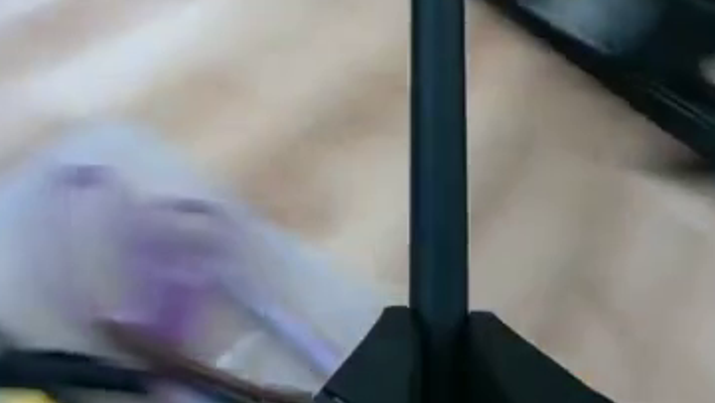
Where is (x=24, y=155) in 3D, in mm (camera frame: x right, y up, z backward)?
(-150, 20, -295)

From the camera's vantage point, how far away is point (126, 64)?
13.34 inches

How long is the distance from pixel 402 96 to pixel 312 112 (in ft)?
0.19

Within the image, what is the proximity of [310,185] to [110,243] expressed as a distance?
9.8cm

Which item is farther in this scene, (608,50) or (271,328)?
(608,50)

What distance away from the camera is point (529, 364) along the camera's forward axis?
8.2cm

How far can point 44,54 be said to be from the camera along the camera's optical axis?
0.33 m

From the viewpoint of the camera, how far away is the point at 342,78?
37.3 centimetres

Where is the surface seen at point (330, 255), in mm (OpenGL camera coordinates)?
(-13, -26, -307)

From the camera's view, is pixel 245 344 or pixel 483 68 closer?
pixel 245 344

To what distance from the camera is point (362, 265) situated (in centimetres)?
30.8

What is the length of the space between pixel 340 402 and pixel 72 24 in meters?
0.33

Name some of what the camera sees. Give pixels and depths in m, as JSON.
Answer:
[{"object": "thin dark pen", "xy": [433, 100], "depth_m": 0.107}]

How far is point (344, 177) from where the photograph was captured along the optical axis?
1.098 ft

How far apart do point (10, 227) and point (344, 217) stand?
14.7 cm

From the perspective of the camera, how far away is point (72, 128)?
0.31m

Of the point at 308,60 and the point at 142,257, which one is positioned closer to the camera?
the point at 142,257

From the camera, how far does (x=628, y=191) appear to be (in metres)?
0.38
